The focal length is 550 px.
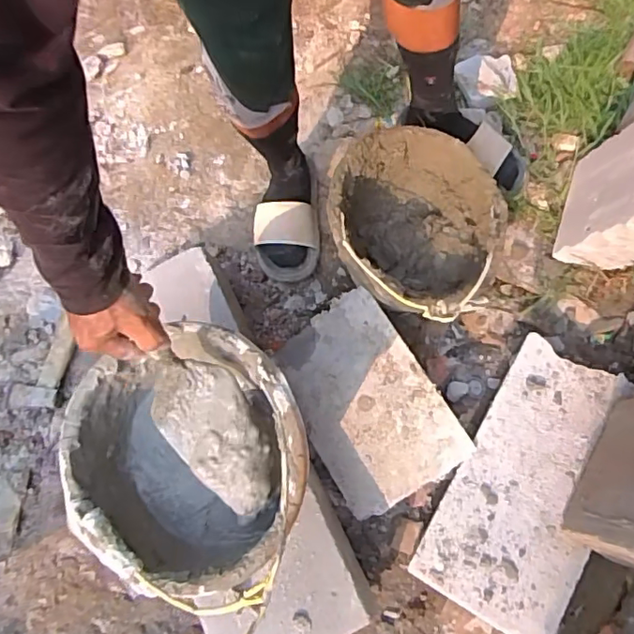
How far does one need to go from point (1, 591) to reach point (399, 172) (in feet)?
2.909

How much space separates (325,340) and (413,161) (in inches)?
12.92

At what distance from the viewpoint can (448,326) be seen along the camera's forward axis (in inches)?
36.21

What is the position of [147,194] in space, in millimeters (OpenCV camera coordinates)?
(-313, -231, 1064)

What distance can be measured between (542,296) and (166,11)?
992mm

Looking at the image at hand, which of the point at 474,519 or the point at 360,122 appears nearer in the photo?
the point at 474,519

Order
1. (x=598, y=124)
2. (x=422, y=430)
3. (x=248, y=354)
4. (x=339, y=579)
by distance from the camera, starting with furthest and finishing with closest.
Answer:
(x=598, y=124), (x=422, y=430), (x=339, y=579), (x=248, y=354)

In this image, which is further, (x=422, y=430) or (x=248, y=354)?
(x=422, y=430)

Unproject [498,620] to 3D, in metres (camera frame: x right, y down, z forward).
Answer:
(0.236, 0.391, 0.702)

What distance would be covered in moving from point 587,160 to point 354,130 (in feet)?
1.445

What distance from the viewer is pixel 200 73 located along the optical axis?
1.168m

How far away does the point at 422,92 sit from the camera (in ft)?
2.955

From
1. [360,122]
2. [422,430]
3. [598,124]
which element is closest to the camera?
[422,430]

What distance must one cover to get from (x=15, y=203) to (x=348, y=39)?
975mm

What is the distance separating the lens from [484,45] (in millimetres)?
1167

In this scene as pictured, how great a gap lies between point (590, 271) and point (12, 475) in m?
0.978

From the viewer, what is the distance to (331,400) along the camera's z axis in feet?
2.747

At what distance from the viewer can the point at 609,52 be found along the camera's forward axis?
1034mm

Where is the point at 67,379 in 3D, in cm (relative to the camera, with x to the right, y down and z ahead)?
(-40.8, 10.2, 95.0)

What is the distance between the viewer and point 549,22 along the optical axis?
45.46 inches

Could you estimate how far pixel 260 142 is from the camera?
85.7cm

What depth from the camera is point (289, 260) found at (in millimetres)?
956
